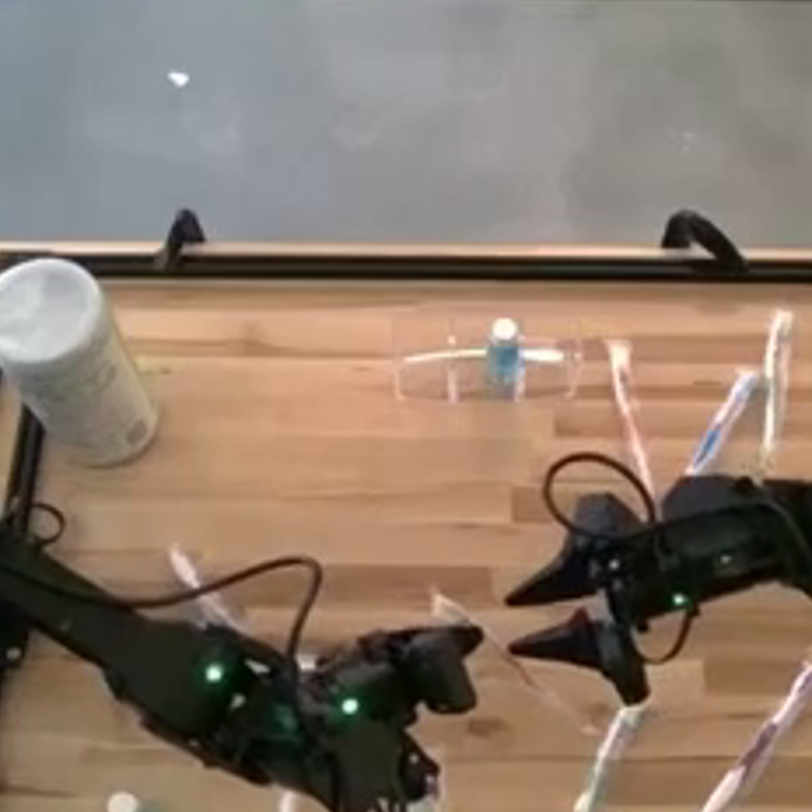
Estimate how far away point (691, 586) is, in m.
0.833
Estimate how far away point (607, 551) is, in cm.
80.0
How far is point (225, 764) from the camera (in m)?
0.686
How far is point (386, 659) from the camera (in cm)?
77.8
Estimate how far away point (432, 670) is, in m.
0.721
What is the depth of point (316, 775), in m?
0.657
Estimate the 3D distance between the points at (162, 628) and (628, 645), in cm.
32.2
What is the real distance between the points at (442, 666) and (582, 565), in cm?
21.9
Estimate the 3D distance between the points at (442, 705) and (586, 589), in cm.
23.1
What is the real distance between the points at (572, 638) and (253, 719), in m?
0.268
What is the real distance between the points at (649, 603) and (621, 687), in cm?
7.4
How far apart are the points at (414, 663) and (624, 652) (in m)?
0.155
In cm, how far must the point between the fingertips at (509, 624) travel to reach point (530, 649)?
3.4
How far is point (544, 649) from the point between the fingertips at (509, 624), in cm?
4.3
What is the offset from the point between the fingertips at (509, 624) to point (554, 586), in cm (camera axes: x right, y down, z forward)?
3.8, -2.9, 1.4
